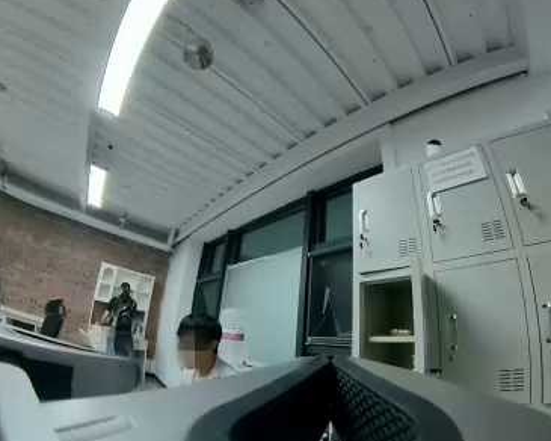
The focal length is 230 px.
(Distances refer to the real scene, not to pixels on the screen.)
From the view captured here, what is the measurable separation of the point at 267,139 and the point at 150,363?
452.9 centimetres

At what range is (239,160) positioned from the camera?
268.9 centimetres

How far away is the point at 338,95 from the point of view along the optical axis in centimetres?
175.2

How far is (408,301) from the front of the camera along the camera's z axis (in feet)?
3.181

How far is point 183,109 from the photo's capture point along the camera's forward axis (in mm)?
2128

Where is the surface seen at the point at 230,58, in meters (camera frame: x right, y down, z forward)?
(-0.392, -1.222, 1.626)

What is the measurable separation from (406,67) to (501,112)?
75.9 cm

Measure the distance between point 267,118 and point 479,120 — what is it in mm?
1708

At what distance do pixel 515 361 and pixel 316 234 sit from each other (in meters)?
1.972

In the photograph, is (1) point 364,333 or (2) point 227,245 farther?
(2) point 227,245

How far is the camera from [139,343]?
11.641 ft

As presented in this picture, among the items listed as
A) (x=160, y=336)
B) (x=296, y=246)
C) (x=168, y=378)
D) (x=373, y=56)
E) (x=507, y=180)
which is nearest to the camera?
(x=507, y=180)

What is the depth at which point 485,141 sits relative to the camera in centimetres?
60.5

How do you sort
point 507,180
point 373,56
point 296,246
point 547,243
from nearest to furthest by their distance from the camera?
point 547,243 → point 507,180 → point 373,56 → point 296,246

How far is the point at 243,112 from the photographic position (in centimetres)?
208.4

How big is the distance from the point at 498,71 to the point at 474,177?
3.941ft

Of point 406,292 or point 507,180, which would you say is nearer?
point 507,180

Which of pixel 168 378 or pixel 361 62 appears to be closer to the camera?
pixel 361 62

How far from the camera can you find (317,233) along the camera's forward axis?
2.270m

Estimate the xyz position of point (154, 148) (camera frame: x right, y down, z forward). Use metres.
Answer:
(-1.431, -0.847, 2.664)

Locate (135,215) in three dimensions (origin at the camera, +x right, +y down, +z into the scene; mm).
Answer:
(-2733, -153, 4368)

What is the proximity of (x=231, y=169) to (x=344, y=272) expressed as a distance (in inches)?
71.99

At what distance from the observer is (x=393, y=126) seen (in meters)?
1.596
